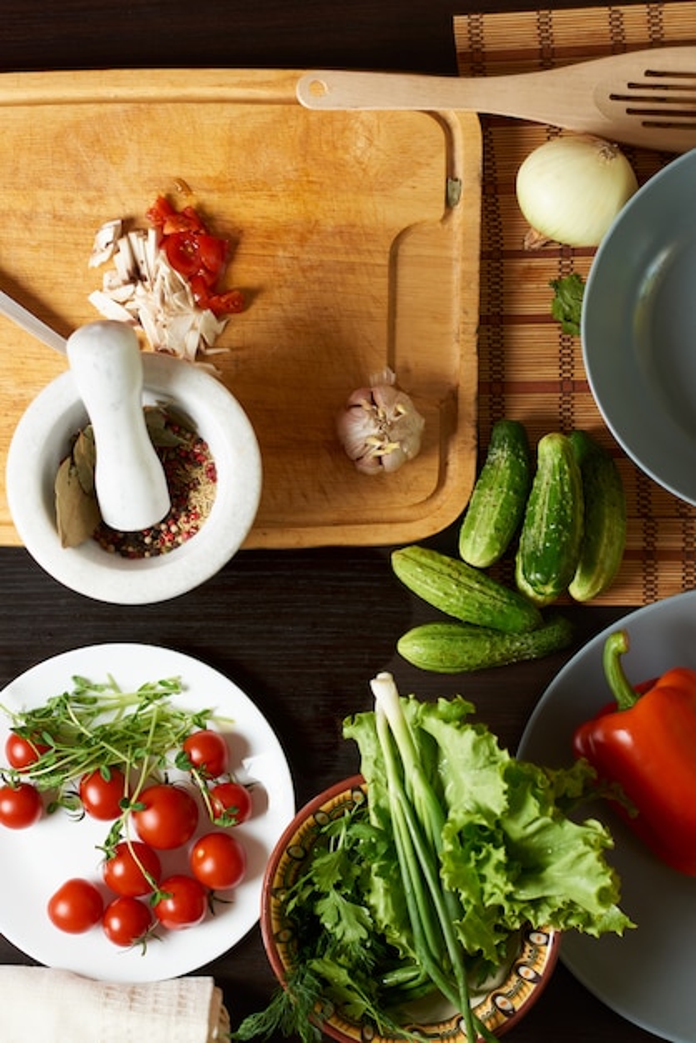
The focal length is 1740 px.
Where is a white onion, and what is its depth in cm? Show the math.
Location: (573, 190)
Edges: (525, 240), (621, 152)
Apparent size = sqrt((621 - 525)^2 + (240 - 152)^2) = 130 px
Real size ≈ 7.6 cm
Depth = focal length * real size / apparent size = 1740 * 7.6 / 130 = 101.7 cm
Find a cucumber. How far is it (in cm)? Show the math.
Location: (551, 523)
Edges: (541, 605), (561, 435)
Apparent size = sqrt((561 - 541)^2 + (605 - 435)^2) = 171 px
Real size ≈ 9.9 cm
Depth = focal length * real size / apparent size = 1740 * 9.9 / 171 = 100.7 cm
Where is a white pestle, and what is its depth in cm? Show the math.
Location: (119, 425)
Edges: (97, 322), (140, 528)
Apparent size = sqrt((140 - 97)^2 + (528 - 322)^2) = 210 px
Real size ≈ 11.2 cm
Depth = focal length * real size / apparent size = 1740 * 11.2 / 210 = 92.8 cm
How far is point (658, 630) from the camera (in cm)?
103.4
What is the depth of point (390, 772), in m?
0.93
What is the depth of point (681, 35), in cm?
105.2
